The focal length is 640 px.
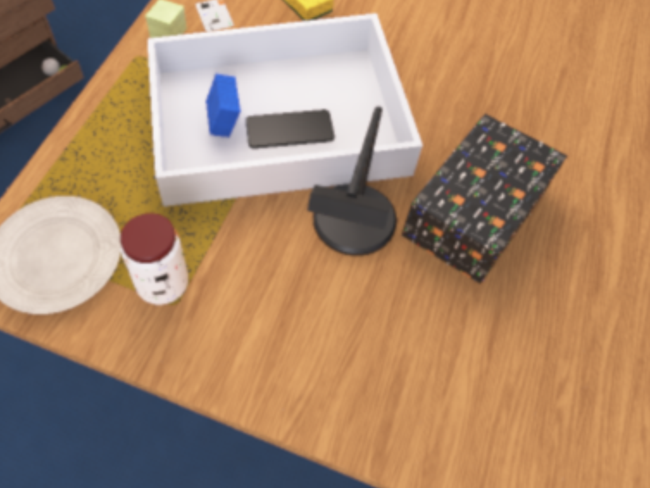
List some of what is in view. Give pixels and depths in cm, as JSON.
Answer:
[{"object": "card", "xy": [214, 14], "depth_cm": 121.5}, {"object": "plate", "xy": [52, 254], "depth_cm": 91.6}, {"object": "box", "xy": [481, 197], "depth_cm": 91.6}]

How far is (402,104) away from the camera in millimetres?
1015

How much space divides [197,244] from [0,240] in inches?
11.65

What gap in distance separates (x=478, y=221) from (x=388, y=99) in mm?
302

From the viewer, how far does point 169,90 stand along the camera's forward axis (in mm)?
1100

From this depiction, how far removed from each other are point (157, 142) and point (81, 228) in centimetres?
17.6

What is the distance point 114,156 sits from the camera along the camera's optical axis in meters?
1.022

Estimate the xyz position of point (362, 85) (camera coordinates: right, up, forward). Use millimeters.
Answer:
(66, 280, 1131)

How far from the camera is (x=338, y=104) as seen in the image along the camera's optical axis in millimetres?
1105

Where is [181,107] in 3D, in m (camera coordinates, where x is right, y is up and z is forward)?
(-0.248, 0.237, 1.081)

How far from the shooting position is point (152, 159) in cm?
102.3

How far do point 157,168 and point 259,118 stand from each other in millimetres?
223

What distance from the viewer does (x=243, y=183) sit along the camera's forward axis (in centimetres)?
96.9

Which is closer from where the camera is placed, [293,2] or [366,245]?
[366,245]

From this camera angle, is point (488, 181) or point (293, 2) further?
point (293, 2)

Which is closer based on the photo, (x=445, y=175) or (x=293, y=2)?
(x=445, y=175)

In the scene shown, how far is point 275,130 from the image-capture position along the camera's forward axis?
1.056 m

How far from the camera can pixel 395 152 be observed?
977 mm
